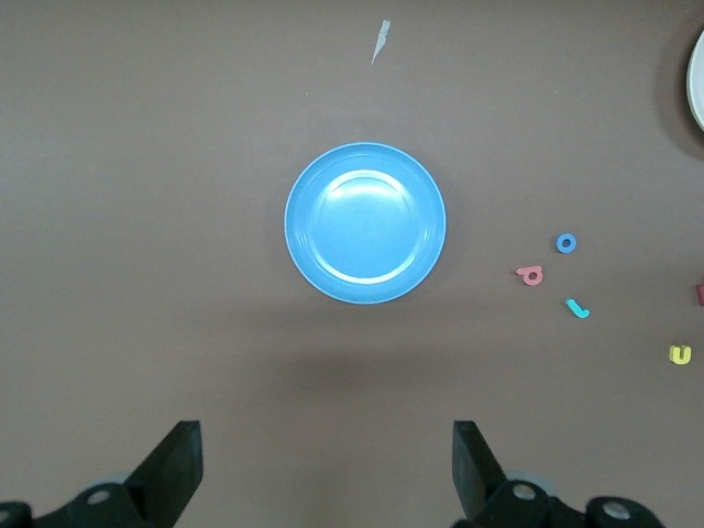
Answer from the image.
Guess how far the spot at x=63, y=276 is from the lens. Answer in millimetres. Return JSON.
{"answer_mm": 556}

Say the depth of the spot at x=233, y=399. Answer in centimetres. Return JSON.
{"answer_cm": 57.4}

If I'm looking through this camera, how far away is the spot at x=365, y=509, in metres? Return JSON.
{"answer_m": 0.592}

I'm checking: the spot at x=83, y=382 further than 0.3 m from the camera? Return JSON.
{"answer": true}

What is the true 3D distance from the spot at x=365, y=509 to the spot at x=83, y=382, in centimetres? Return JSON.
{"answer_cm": 42.6}

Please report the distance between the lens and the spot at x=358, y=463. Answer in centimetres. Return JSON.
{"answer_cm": 58.4}

